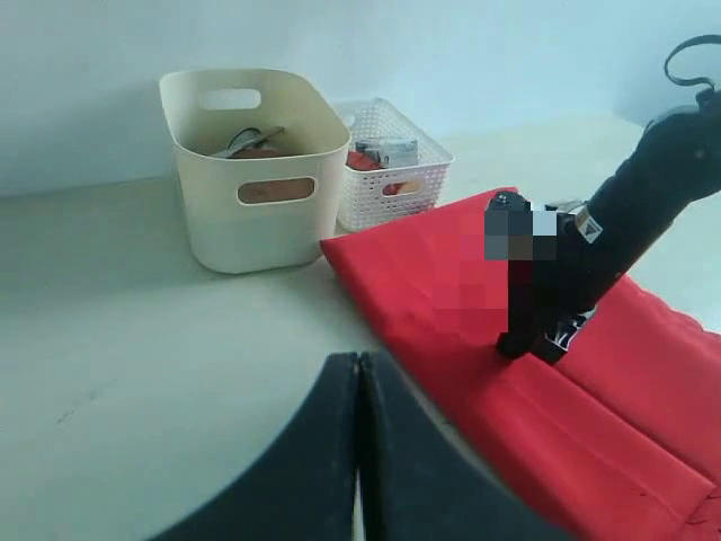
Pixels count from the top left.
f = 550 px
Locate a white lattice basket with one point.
<394, 192>
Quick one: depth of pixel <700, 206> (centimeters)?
Somewhere near 81.8 centimeters.
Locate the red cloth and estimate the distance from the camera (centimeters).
<428, 283>, 60.0 centimeters
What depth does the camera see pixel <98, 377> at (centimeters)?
It's roughly 46.8 centimeters from the lens.
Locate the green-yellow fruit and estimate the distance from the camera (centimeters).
I can't answer that: there isn't a green-yellow fruit in the photo.
